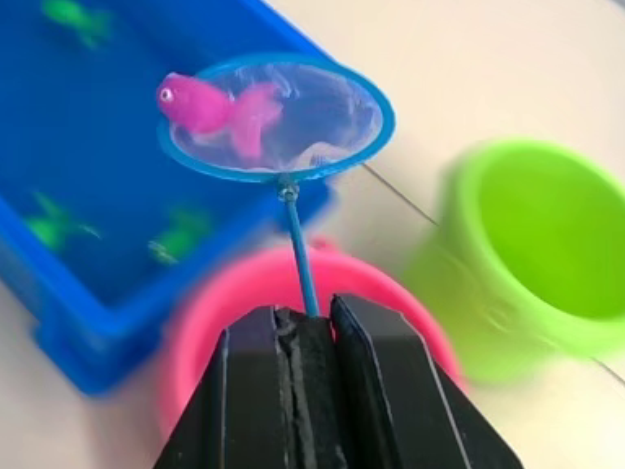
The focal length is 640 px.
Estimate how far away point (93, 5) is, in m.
0.383
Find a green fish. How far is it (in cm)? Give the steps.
Location: (90, 25)
Opposite edges: (41, 9), (108, 33)
Size in pixels = sqrt((108 - 41)^2 + (33 - 9)^2) = 71 px
Real size ≈ 4.0 cm
Distance from the camera = focal length * real size / size in pixels = 640 * 4.0 / 71 = 36.1 cm
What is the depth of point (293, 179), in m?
0.195
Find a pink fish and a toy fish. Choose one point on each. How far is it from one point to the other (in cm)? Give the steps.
Pink fish: at (192, 103), depth ≈ 21.0 cm
Toy fish: at (192, 225), depth ≈ 32.6 cm
Difference in the image plane ≈ 3.6 cm
Depth difference = 32.6 - 21.0 = 11.6 cm
Distance = sqrt(difference in the image plane^2 + depth difference^2) = sqrt(3.6^2 + 11.6^2) = 12.1 cm
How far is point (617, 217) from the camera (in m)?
0.318
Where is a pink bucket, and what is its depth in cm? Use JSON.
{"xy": [210, 318], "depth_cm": 25.7}
